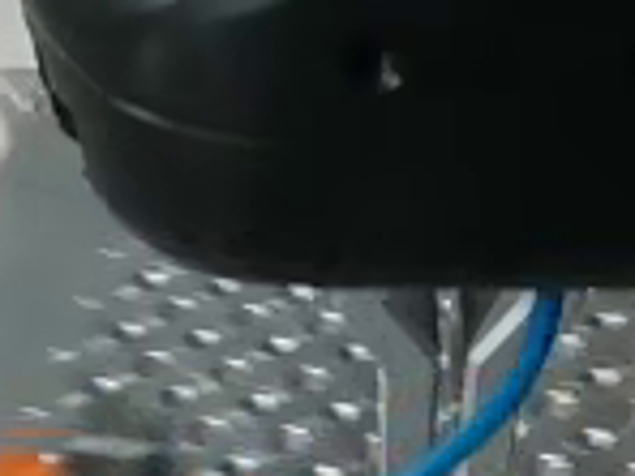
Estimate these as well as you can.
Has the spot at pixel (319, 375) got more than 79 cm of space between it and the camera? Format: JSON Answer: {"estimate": false}
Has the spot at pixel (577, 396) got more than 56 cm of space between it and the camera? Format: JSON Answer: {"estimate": false}
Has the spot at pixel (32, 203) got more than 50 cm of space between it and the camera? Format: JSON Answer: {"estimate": false}
